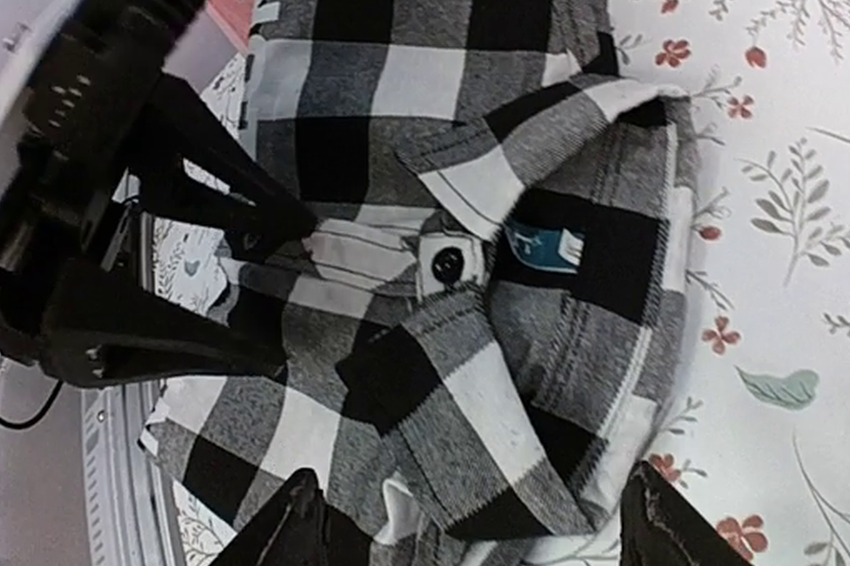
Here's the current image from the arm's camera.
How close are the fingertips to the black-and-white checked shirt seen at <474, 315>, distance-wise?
8.5 centimetres

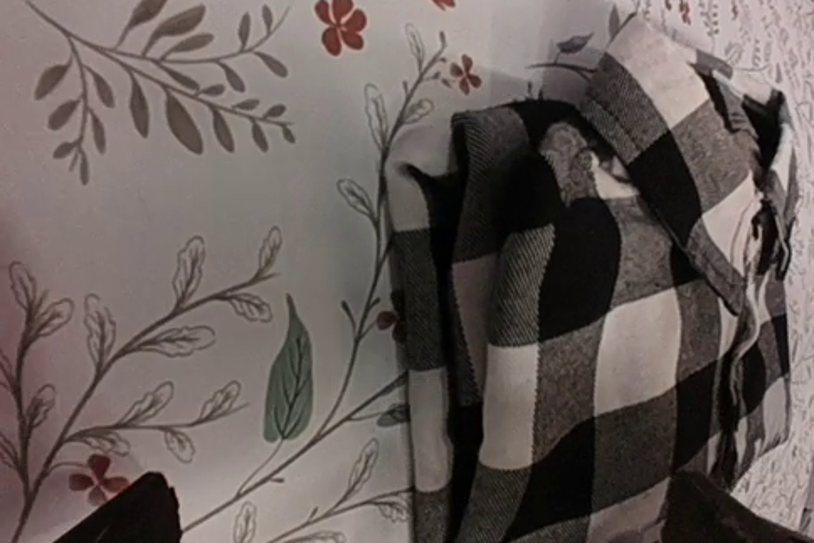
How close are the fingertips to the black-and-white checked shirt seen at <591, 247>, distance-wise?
8.6 centimetres

